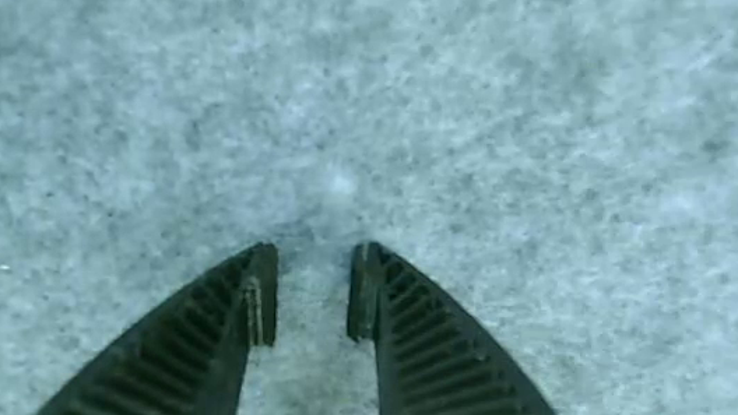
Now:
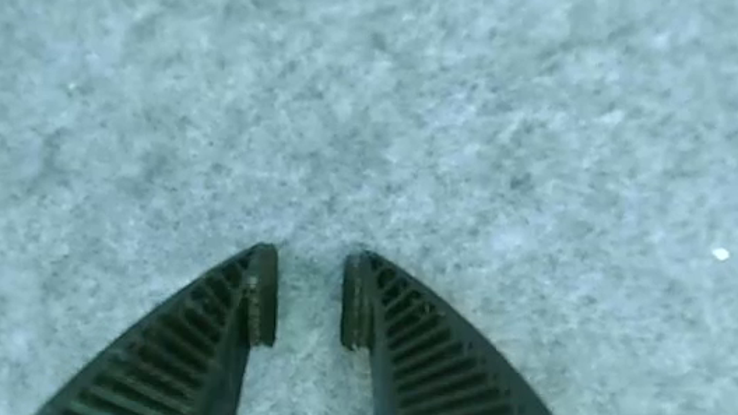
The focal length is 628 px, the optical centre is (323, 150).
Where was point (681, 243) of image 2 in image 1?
out of view
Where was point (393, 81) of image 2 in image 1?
[645, 8]
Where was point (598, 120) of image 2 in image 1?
out of view
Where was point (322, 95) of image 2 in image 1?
[567, 2]
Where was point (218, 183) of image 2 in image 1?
[417, 68]
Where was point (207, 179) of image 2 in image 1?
[407, 60]
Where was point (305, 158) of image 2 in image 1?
[519, 65]
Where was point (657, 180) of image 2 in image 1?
out of view
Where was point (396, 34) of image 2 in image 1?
out of view
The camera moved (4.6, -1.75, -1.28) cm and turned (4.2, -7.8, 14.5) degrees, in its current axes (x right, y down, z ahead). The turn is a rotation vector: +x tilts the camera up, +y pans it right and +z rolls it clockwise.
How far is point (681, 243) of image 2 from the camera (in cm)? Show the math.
Match in image 1: out of view, so can't triangulate
Estimated depth ≈ 11.5 cm
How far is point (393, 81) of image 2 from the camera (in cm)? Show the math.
Match in image 1: (645, 8)
Lens distortion: small
Without the rotation = (645, 8) rotated by (-4.2, 7.8, -14.5) degrees = (709, -45)
Shift in x = 709 - 393 = 316 px
Pixels from centre = 709 - 323 = 386 px
Depth = (focal length · move right - pixels from centre · move ahead) / shift = (628 · 4.6 - 386 · (-1.28)) / 316 = (2888.8 - (-494.08)) / 316 = 3382.88 / 316 = 10.7 cm
